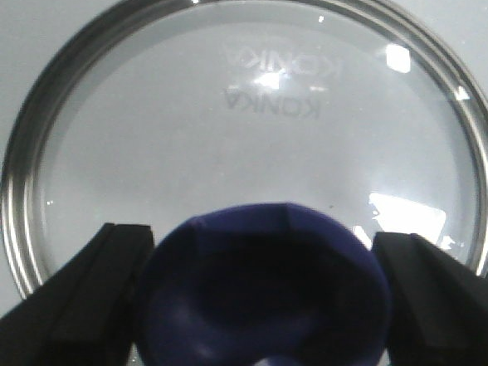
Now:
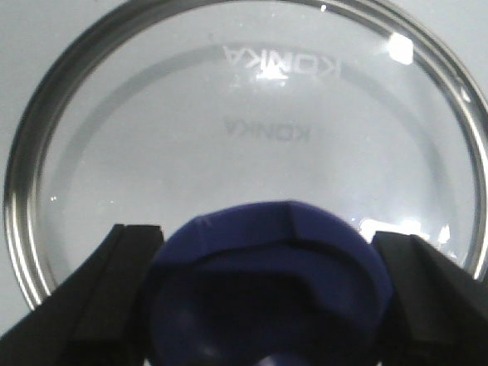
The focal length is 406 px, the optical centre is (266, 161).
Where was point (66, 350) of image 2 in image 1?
on the gripper
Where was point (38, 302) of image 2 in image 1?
[20, 293]
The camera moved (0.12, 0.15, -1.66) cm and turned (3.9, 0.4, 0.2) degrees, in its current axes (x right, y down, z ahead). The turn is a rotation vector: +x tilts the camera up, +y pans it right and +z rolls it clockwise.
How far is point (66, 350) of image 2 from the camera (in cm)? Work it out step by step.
Same point in image 1: it moves with the camera, so can't triangulate
Depth by eye ~ 6.8 cm
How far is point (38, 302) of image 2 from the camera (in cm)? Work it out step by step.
Same point in image 1: (20, 293)
Lens distortion: small
With the camera's turn undone = (20, 293) rotated by (-3.9, -0.4, -0.2) degrees = (10, 326)
Shift in x = 10 - 38 = -28 px
Pixels from centre = 10 - 266 = -256 px
Depth = (focal length * move right - pixels from centre * move ahead) / shift = (406 * 0.12 - (-256) * (-1.66)) / (-28) = (48.72 - 424.96) / (-28) = -376.24 / (-28) = 13.4 cm
